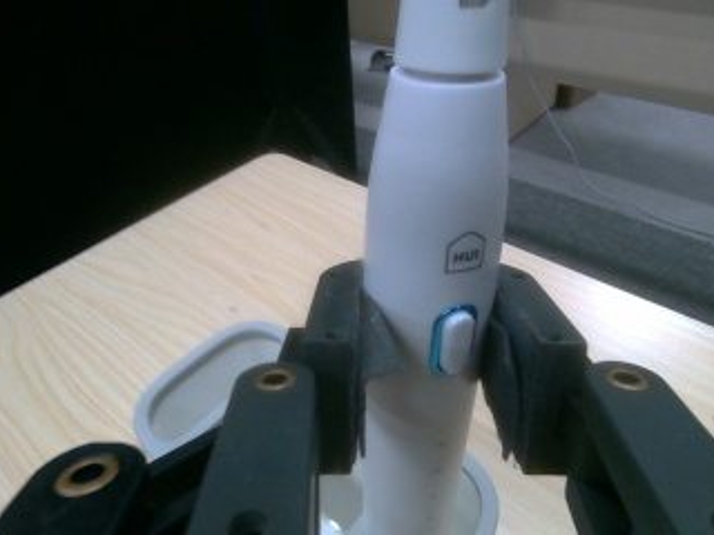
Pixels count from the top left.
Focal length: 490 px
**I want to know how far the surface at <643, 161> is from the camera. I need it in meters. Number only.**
1.768

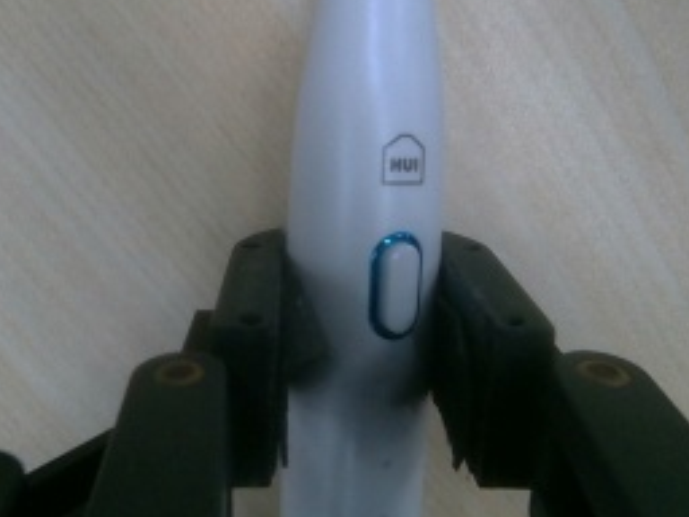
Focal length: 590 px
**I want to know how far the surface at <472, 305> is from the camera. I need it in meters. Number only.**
0.083

